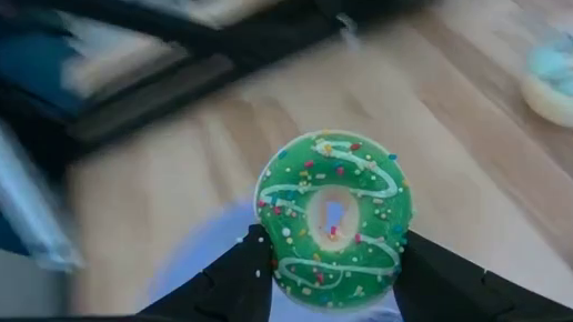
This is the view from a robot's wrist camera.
### Tell me the width of the green donut located at (333, 169) in the real world. [centimetres]
3.8

### the depth at the green donut located at (333, 169), in centimetres?
9.2

